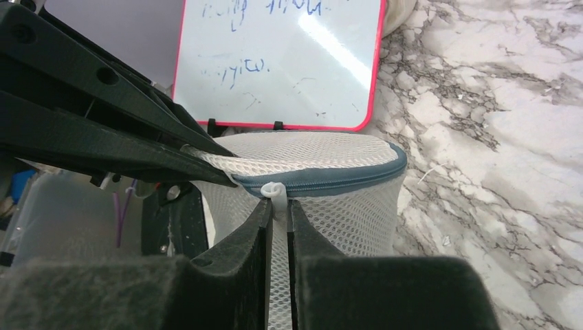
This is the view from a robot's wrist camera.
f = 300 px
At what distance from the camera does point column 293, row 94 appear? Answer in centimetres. 44.2 cm
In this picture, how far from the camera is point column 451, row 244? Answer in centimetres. 29.3 cm
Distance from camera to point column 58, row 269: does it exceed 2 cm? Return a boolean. True
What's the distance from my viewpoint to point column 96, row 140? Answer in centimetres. 14.0 cm
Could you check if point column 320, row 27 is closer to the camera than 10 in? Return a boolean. False
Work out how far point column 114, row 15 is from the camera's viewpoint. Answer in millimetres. 624 mm
